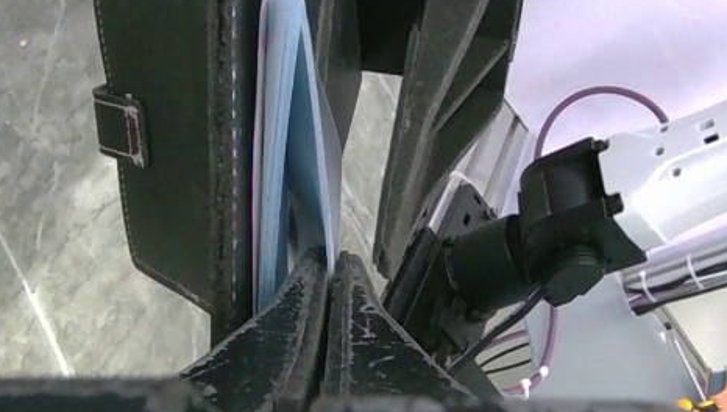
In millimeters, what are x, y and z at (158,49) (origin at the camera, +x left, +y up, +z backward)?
(38, 29, -123)

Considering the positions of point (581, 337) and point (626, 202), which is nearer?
point (626, 202)

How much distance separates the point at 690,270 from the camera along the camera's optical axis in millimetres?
745

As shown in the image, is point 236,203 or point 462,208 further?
point 462,208

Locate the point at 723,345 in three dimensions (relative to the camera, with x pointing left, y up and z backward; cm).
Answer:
(-53.7, -20.8, -100.4)

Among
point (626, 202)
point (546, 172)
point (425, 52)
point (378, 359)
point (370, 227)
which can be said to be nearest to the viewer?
point (378, 359)

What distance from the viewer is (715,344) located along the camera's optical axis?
39.41 inches

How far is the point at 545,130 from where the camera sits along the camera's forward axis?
27.65 inches

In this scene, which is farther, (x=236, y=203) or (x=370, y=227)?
(x=370, y=227)

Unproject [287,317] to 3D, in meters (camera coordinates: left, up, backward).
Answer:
(0.011, -0.017, -0.102)

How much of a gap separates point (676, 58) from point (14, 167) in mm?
603

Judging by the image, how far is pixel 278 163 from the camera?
0.388 ft

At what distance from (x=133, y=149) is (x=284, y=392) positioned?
8.0 cm

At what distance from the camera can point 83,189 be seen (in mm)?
327

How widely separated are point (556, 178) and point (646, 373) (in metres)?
0.400

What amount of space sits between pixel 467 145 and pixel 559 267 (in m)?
0.248

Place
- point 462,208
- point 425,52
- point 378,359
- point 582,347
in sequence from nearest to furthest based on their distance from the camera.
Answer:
point 378,359 → point 425,52 → point 462,208 → point 582,347

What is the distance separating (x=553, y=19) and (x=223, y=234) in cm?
63.4

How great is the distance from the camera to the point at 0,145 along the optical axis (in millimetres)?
303

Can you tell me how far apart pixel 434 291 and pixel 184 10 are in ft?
1.299

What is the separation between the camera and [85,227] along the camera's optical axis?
1.046 feet

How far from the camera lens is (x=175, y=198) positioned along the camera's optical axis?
0.138 m

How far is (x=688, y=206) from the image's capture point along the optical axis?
396mm
